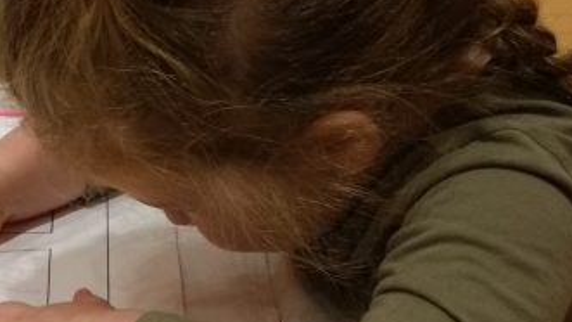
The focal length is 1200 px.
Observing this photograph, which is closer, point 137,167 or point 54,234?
point 137,167

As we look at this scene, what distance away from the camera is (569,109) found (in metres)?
0.66

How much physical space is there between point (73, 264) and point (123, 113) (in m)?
0.16

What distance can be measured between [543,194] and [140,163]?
199mm

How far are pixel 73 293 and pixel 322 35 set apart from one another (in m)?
0.23

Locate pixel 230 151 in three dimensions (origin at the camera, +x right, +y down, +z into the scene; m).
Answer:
(-0.03, 0.00, 0.59)

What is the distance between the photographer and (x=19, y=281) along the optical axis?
70 cm

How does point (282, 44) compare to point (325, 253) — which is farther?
point (325, 253)

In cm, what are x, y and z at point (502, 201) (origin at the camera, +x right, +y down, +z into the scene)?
(10, 2, 59)

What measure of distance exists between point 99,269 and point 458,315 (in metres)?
0.25

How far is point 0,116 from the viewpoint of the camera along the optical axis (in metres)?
0.85

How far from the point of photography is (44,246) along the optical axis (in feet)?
2.42

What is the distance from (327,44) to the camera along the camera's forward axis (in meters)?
0.57

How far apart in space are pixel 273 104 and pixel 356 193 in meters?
0.09

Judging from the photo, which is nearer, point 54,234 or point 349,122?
point 349,122

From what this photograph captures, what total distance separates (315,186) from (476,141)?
0.08 metres

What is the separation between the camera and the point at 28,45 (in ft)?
2.01

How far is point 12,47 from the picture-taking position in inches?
24.7

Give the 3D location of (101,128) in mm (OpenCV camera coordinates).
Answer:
(-94, -16, 605)

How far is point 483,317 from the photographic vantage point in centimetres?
56

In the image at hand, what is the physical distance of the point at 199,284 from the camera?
0.70m
